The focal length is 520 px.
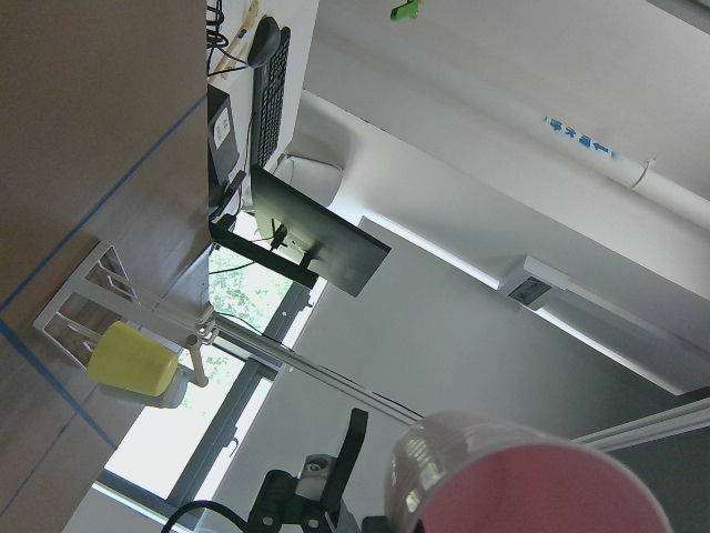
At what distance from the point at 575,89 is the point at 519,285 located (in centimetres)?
101.0

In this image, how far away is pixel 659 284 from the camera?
2.387m

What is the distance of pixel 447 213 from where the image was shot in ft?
8.544

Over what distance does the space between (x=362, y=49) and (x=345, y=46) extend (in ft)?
0.264

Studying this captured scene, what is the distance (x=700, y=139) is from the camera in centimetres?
247.6

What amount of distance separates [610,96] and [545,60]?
1.186ft

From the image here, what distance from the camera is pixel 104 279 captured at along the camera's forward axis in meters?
0.709

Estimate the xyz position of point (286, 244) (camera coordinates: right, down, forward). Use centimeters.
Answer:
(-17.3, -6.2, 129.6)

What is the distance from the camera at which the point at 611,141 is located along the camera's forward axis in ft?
8.803

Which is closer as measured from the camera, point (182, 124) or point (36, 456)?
point (182, 124)

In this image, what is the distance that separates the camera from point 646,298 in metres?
2.495

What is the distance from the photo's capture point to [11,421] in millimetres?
666

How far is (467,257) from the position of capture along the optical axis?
2824mm

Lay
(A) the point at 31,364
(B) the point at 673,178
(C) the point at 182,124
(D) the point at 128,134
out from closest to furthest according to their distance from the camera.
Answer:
(D) the point at 128,134
(A) the point at 31,364
(C) the point at 182,124
(B) the point at 673,178

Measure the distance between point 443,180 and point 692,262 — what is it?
4.007 feet

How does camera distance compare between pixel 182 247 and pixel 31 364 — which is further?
pixel 182 247

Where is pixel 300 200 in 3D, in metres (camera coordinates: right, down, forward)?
(-0.108, -0.135, 1.007)

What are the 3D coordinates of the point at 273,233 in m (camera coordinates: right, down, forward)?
(-0.201, -0.088, 1.264)

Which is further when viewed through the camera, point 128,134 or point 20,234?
point 128,134

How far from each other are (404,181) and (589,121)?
1016 mm

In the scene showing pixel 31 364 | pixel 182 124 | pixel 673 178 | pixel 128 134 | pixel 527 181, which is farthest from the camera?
pixel 673 178

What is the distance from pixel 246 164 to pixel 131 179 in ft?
2.570

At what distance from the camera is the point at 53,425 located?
79.9 centimetres
